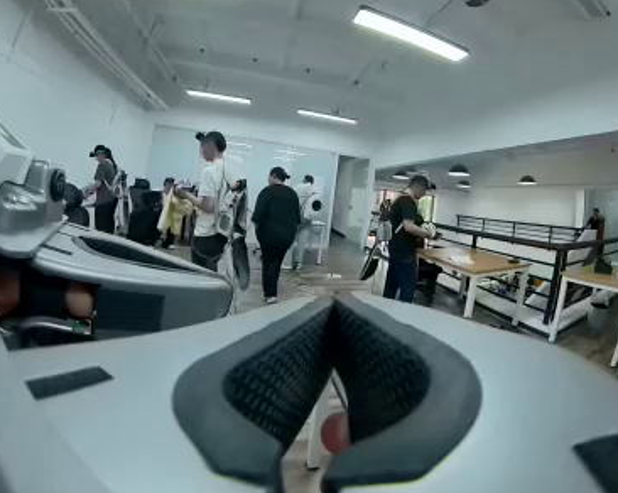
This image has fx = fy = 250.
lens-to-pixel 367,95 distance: 15.2 feet
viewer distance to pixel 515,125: 7.5 feet
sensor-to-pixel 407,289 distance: 8.4 feet
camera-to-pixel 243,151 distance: 17.1 feet
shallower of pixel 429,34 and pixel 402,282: pixel 429,34
